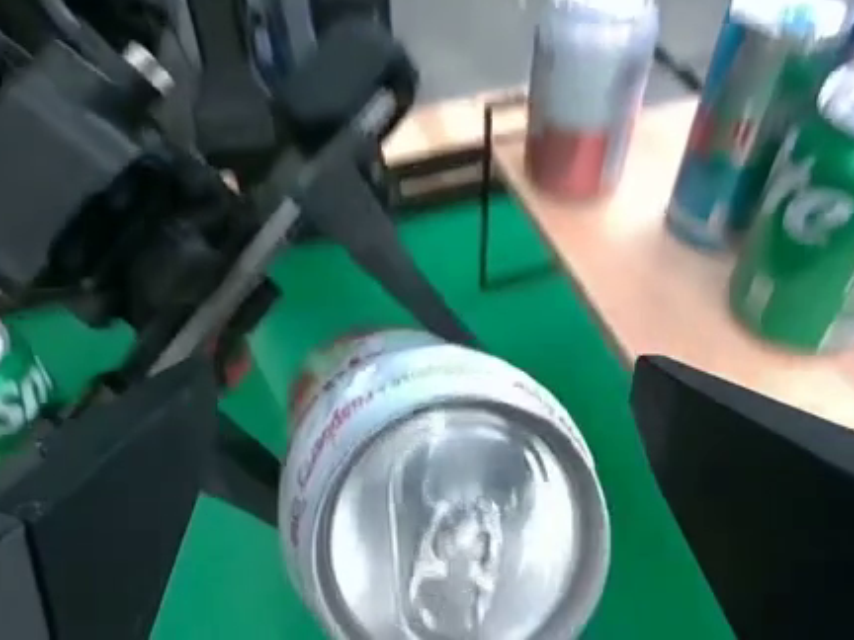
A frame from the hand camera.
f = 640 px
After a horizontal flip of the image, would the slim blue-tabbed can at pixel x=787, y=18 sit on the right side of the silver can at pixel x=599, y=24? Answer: no
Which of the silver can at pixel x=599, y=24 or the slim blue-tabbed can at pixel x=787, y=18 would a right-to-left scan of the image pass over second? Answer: the silver can
